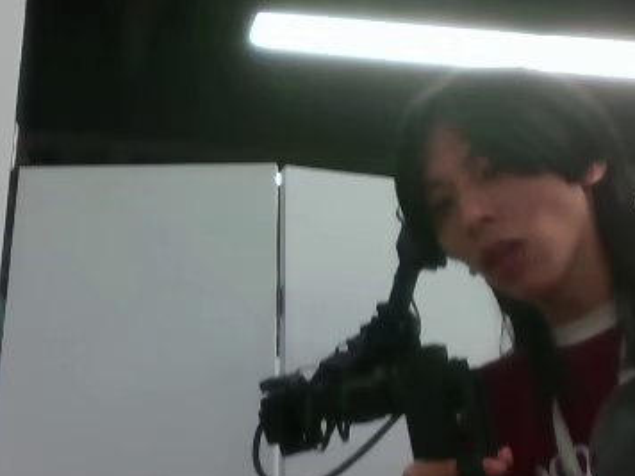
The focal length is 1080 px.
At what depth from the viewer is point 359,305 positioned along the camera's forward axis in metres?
1.506

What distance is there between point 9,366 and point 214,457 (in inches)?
11.59

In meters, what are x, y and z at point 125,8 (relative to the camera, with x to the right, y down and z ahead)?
(-0.711, -0.856, 3.975)

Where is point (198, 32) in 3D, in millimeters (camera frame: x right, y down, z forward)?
(-473, -821, 4292)

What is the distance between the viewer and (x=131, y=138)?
16.633 ft

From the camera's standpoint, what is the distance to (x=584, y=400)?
99.5cm

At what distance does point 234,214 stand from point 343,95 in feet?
10.665

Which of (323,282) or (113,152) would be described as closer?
(323,282)

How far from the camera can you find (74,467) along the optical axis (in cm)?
138.1

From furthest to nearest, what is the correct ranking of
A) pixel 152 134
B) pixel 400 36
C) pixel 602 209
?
pixel 152 134 > pixel 400 36 > pixel 602 209

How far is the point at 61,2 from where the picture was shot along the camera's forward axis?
4033 mm

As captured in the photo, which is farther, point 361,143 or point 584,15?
point 361,143

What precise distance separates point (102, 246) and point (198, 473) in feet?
1.109

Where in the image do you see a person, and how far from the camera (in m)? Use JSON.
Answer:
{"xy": [525, 421], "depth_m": 1.045}

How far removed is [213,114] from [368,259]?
11.338 ft

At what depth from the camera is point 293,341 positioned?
4.855 ft

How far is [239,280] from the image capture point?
1.497 m

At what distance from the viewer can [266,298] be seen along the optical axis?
1.493 m
